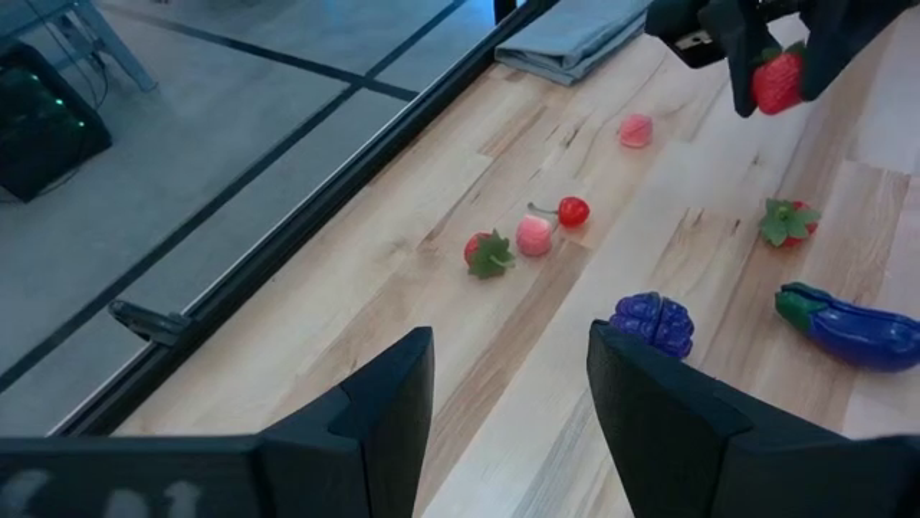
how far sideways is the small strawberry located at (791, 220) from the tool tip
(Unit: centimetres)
Laterally, the small strawberry located at (791, 220) lies away from the gripper tips by 21.4 centimetres to the right.

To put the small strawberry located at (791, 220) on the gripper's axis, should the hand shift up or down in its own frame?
To aim directly at the small strawberry located at (791, 220), the end effector must shift, in its own frame, down.

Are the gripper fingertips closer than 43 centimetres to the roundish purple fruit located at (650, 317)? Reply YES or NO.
YES

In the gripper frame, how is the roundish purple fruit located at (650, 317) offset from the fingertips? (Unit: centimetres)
In the gripper's frame, the offset from the fingertips to the roundish purple fruit located at (650, 317) is 9.9 centimetres to the right, 6.7 centimetres down and 15.0 centimetres forward.

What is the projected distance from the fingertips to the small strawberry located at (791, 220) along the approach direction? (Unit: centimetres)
The forward distance from the fingertips along the tool axis to the small strawberry located at (791, 220) is 21.3 centimetres.

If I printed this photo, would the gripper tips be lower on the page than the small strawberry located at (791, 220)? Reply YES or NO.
YES.

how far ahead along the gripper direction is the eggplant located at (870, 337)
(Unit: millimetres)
For the fingertips to be even with the eggplant located at (870, 337), the arm must advance 136 millimetres.

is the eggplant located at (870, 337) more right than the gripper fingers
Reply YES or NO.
YES

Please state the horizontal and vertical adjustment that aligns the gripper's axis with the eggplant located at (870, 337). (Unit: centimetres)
To center the eggplant located at (870, 337) on the tool axis, the gripper moves 21.9 centimetres to the right and 7.3 centimetres down.

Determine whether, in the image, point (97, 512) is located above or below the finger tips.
Point (97, 512) appears below the finger tips in the image.

